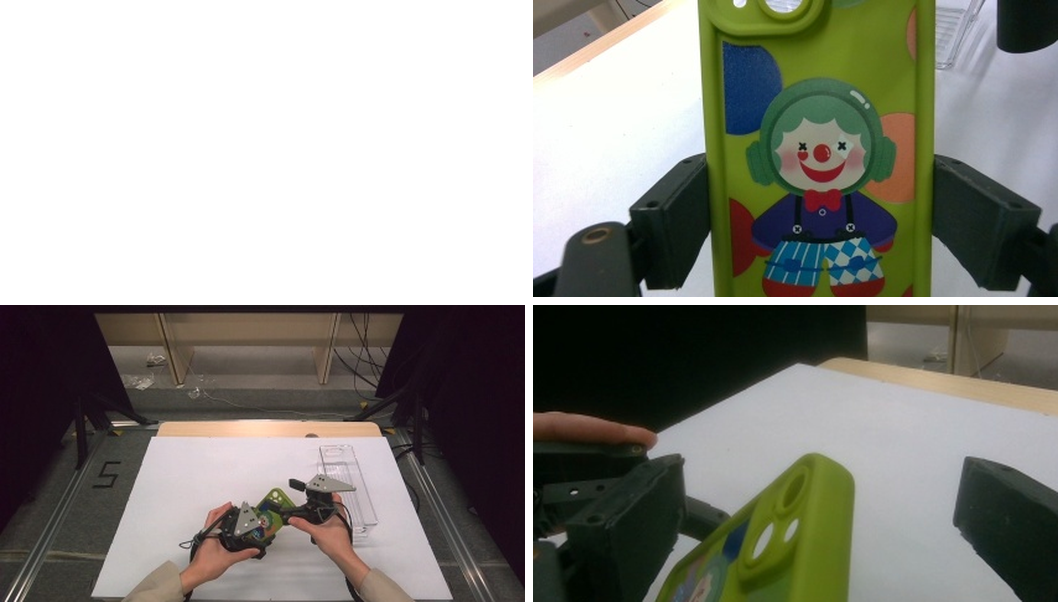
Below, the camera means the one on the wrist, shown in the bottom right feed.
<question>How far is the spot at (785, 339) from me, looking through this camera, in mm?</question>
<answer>1221mm.</answer>
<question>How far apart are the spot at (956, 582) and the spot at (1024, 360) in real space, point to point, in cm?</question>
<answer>207.6cm.</answer>
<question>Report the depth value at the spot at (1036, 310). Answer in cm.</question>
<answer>129.2cm.</answer>
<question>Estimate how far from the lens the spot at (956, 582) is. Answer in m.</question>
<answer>0.200m.</answer>
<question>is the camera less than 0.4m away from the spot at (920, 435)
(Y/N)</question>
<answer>Y.</answer>
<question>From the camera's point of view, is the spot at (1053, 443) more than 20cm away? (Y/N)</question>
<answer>Y.</answer>
